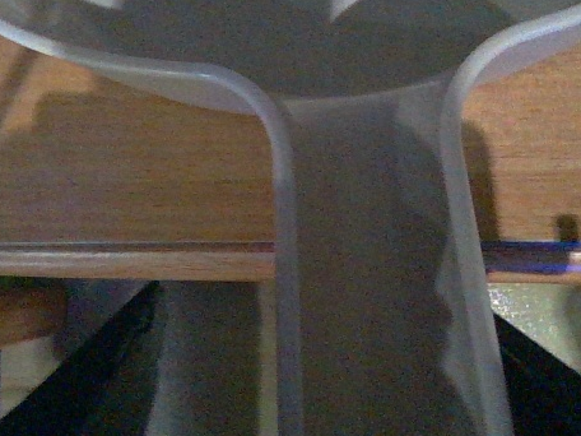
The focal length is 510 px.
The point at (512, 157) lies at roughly 14.6 cm from the camera.
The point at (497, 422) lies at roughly 7.6 cm from the camera.
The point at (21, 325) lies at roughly 58.4 cm from the camera.
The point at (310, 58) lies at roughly 15.7 cm from the camera.
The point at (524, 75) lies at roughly 14.9 cm from the camera.
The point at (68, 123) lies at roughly 16.2 cm from the camera.
